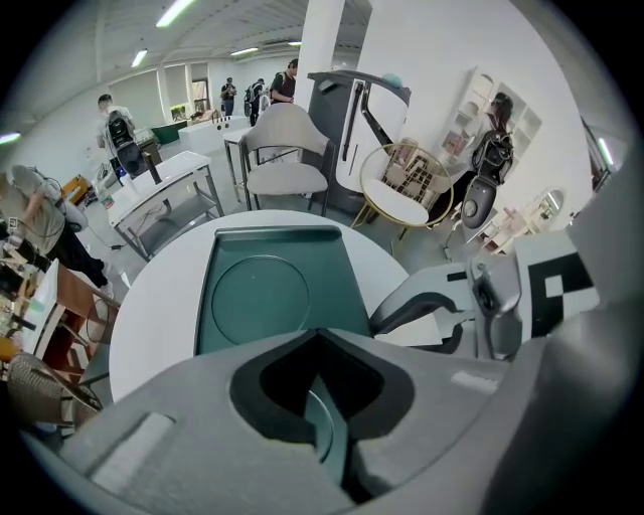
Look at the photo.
the green lid at (271, 283) camera range = 5.3 inches
the spot at pixel (290, 116) observed depth = 29.0 inches
more distant: the spot at pixel (420, 255) or the spot at pixel (270, 216) = the spot at pixel (420, 255)
depth diff the spot at pixel (198, 146) - the spot at pixel (414, 263) = 43.6 inches
